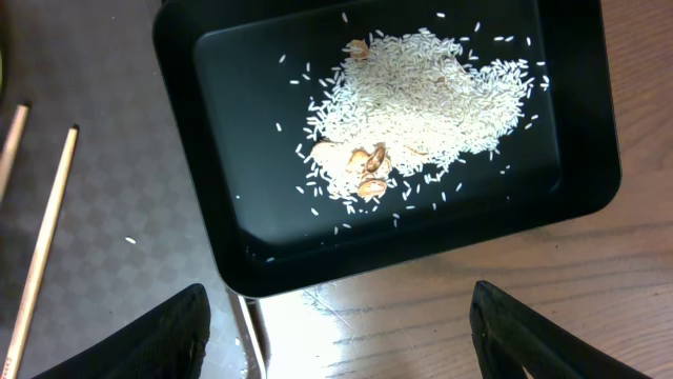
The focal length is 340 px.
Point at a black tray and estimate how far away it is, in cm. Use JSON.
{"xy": [232, 95], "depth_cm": 23.7}
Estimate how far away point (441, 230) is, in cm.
25.3
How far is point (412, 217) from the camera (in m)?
0.258
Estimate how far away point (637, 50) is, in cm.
26.1
